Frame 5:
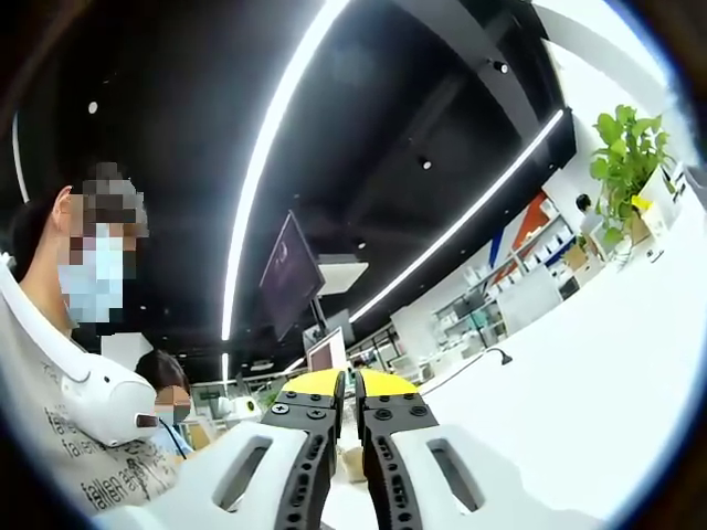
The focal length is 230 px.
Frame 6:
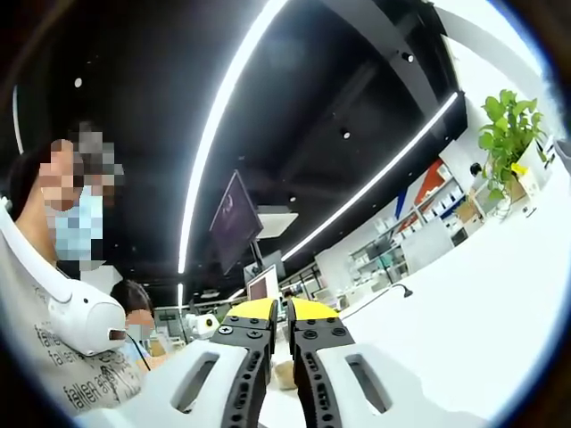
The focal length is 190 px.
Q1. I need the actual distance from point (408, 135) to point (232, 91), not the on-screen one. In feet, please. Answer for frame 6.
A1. approximately 11.9 feet

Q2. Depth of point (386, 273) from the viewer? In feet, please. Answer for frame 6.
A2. approximately 11.3 feet

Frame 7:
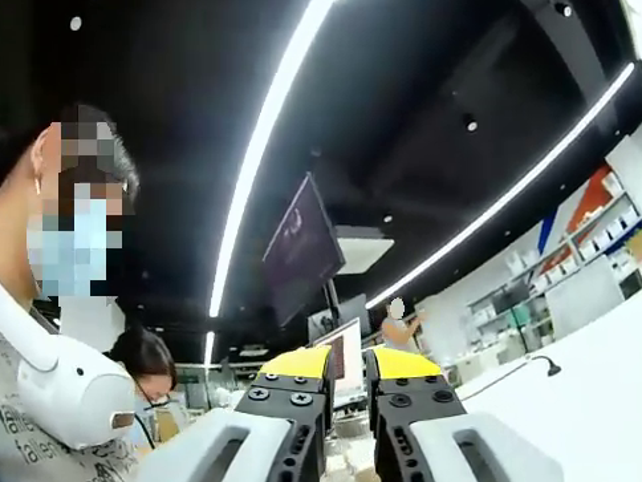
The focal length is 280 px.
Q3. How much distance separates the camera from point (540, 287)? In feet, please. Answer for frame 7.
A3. approximately 13.1 feet

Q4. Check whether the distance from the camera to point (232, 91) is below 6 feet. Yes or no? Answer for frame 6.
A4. yes

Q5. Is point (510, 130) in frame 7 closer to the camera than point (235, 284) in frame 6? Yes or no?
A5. yes

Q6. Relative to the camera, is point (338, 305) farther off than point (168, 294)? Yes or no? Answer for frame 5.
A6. yes

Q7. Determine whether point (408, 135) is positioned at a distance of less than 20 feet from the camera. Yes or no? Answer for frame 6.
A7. yes

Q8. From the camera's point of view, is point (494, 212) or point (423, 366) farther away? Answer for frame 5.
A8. point (494, 212)

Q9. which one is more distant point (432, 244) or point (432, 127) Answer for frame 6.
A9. point (432, 127)

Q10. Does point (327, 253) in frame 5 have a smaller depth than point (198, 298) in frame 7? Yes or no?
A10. yes

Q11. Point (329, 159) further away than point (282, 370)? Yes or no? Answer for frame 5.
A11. no

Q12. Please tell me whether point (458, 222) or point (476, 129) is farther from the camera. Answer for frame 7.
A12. point (458, 222)

